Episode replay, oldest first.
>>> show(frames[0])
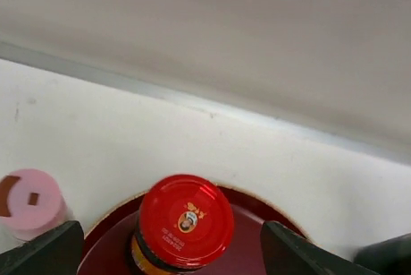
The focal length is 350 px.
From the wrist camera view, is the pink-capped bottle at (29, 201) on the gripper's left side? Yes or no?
yes
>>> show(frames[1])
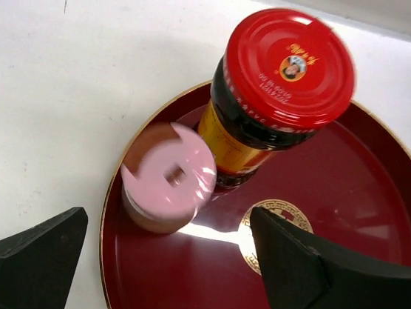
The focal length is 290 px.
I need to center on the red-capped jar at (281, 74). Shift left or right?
right
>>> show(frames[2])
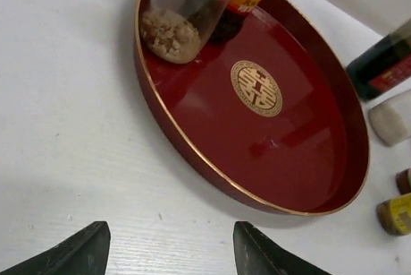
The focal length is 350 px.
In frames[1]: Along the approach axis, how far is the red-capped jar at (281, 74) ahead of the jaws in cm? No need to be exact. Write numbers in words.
four centimetres
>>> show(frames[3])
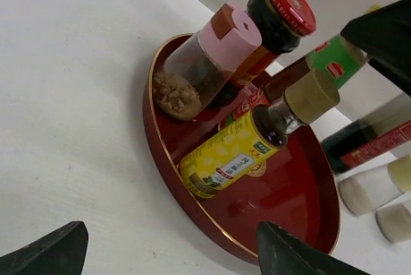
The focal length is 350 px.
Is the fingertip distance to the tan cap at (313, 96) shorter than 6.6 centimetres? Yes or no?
no
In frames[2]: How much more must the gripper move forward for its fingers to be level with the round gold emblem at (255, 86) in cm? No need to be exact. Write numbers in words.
twenty-four centimetres
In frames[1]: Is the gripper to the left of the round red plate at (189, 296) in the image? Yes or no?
yes
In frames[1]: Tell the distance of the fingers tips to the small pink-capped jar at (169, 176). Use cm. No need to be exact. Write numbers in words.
two centimetres
